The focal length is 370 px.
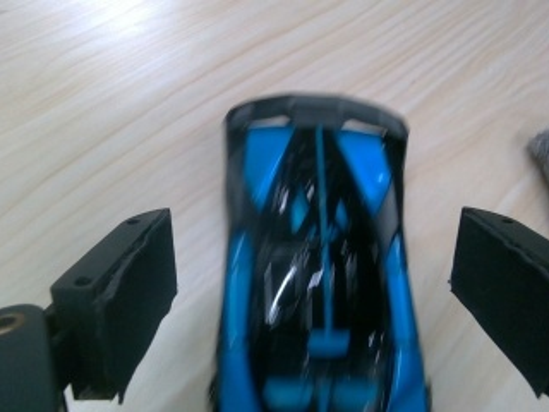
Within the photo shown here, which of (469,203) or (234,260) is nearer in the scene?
(234,260)

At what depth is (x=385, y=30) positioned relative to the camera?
210mm

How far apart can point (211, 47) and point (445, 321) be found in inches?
6.68

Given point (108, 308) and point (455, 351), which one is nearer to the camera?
point (108, 308)

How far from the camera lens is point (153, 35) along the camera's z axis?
0.194 m

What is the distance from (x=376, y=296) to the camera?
11.8 centimetres

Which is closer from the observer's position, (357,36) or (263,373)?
(263,373)

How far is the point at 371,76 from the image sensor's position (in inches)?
7.66

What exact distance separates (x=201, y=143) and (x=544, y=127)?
17.5cm

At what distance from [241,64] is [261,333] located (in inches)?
5.37

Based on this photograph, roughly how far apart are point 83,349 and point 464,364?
5.24 inches

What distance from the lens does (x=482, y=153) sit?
180mm

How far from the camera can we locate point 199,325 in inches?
5.41

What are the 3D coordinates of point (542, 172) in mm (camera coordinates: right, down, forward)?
(131, -16, 178)

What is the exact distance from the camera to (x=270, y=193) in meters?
0.130

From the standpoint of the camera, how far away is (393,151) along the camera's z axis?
0.460ft

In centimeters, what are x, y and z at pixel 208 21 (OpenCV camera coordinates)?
(-3.6, -10.0, 20.1)

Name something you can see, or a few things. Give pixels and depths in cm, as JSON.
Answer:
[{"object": "car", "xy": [318, 277], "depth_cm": 11.6}]
